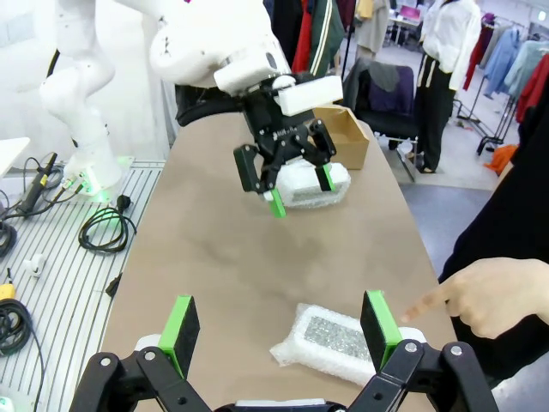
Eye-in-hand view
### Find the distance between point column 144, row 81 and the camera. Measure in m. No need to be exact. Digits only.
1.45

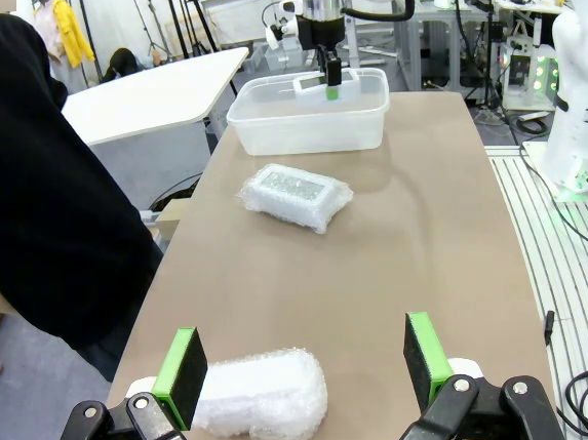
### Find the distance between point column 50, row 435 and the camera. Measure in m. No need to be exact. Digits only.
1.26

